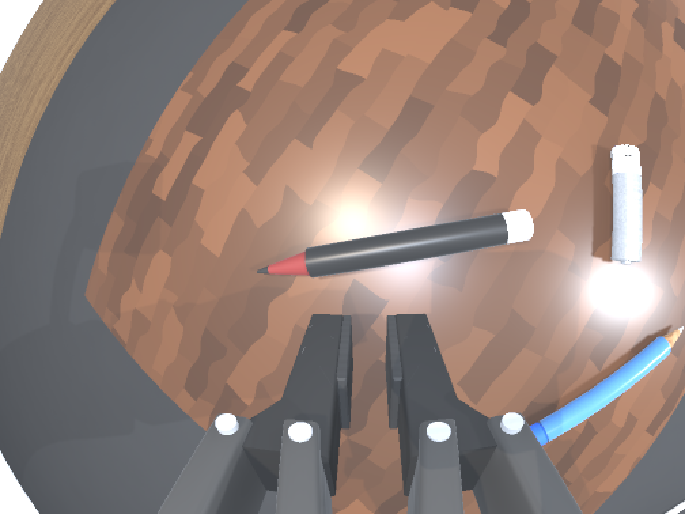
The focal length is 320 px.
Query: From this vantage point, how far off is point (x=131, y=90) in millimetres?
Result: The distance from the camera to point (x=131, y=90) is 158 mm.
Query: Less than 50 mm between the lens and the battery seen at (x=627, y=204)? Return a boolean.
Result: False
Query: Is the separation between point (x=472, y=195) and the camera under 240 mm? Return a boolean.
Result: True
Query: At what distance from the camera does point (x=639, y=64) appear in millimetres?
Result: The distance from the camera to point (x=639, y=64) is 94 mm.
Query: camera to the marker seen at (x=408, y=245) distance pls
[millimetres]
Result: The marker seen at (x=408, y=245) lies at roughly 110 mm from the camera.
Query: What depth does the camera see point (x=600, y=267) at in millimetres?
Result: The image puts point (x=600, y=267) at a depth of 104 mm.
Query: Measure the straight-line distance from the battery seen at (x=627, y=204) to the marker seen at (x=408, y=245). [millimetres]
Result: From the battery seen at (x=627, y=204) to the marker seen at (x=408, y=245) it is 95 mm.
